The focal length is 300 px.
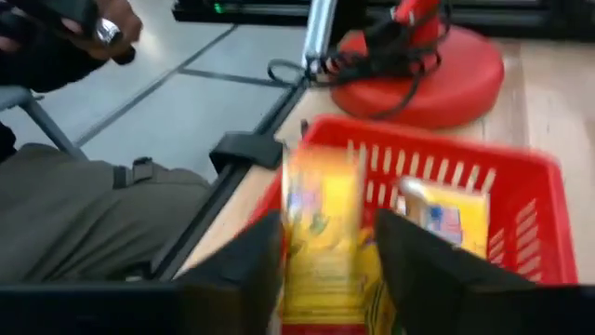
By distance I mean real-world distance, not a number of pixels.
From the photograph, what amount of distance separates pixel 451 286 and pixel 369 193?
0.12 m

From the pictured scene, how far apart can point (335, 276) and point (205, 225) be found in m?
0.12

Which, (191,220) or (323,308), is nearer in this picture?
(323,308)

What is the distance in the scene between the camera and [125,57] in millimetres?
342

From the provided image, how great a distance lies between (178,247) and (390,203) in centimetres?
13.1

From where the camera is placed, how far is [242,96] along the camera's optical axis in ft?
5.06

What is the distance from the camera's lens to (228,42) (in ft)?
6.71

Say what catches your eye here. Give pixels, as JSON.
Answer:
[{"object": "yellow packet", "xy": [320, 232]}]

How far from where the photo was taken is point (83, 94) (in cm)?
174.1

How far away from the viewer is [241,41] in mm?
2034

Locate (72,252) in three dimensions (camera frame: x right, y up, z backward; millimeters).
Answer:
(-324, -117, -425)

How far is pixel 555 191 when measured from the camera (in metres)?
0.12

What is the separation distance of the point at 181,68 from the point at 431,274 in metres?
2.04

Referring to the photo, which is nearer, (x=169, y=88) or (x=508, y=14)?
(x=508, y=14)

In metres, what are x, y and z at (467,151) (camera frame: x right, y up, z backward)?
(0.080, 0.009, -0.143)

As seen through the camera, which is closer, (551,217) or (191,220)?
(551,217)

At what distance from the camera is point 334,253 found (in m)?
0.11

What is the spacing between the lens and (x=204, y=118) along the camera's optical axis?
1442 millimetres
